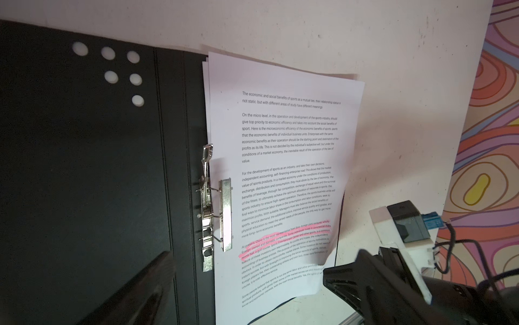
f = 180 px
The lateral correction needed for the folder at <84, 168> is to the left.
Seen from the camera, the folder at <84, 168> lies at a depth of 0.14 m.
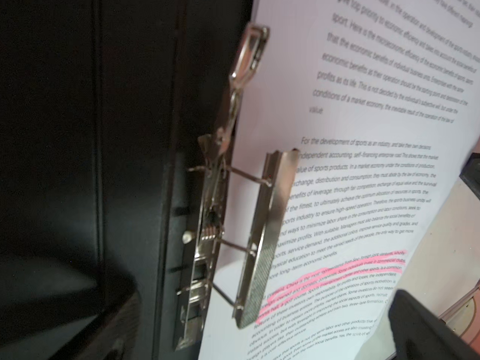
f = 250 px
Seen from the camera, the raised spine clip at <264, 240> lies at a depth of 0.09 m.
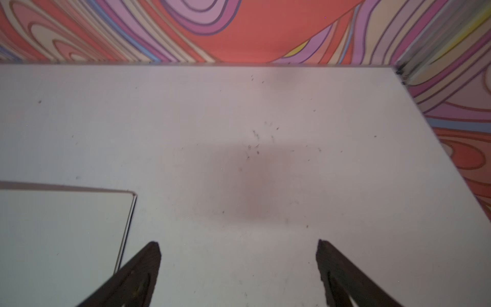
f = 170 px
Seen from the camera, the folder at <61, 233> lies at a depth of 0.20 m.
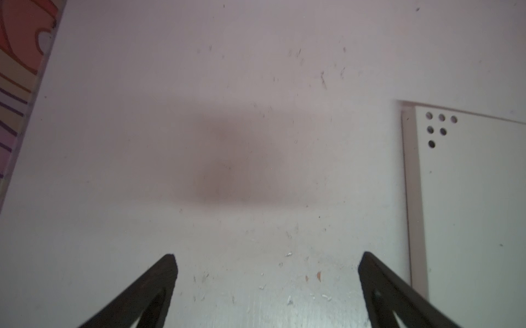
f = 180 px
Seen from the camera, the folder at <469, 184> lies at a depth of 0.20 m.
